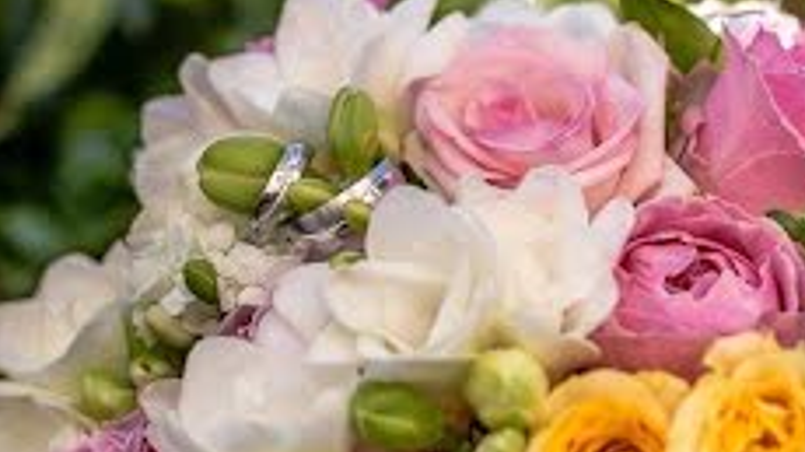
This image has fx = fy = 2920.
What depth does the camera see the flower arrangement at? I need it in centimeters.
Maybe 57.4 cm.

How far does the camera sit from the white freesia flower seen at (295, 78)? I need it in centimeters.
63.7 cm.

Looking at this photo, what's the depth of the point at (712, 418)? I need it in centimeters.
That's 55.0 cm.

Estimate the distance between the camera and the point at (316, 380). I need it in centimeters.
Approximately 57.1 cm.

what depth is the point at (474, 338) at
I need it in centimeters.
It's 56.3 cm away.

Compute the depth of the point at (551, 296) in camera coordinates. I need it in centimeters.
Roughly 56.9 cm.

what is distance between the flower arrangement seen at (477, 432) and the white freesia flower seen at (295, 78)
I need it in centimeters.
10.2 cm or so.

